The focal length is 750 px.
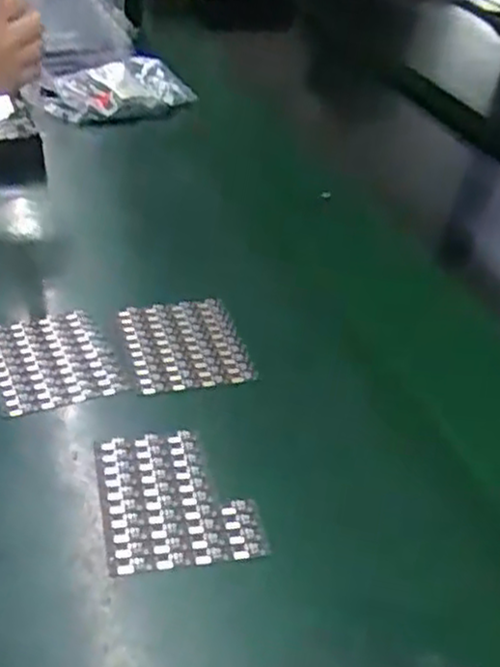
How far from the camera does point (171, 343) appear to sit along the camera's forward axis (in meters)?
0.519

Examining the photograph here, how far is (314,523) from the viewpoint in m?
0.539

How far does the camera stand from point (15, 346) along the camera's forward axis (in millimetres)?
502

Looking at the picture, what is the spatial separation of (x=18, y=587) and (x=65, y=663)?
4.6 cm

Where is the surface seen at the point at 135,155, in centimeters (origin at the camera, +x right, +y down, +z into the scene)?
(-12.8, -19.1, 85.0)

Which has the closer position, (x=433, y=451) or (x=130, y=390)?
(x=130, y=390)

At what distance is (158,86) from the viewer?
0.896m

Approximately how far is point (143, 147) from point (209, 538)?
1.908 ft

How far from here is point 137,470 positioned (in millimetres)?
415

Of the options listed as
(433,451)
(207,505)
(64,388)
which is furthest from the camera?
(433,451)

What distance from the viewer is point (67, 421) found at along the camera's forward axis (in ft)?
1.467

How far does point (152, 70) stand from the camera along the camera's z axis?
92.5cm

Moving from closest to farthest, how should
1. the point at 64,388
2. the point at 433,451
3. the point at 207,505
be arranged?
the point at 207,505 < the point at 64,388 < the point at 433,451

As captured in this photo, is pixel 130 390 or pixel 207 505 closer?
pixel 207 505

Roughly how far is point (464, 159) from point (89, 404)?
2.058ft

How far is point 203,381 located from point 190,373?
0.012 m

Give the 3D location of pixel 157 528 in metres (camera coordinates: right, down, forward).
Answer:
(-0.049, 0.103, 0.382)

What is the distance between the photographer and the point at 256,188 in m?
0.868

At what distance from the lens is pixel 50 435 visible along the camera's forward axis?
436 millimetres

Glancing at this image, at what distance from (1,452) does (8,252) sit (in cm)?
31.6

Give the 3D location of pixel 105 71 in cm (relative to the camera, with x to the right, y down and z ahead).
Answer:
(-17.5, -30.6, 93.2)

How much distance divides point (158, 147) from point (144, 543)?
0.597 m
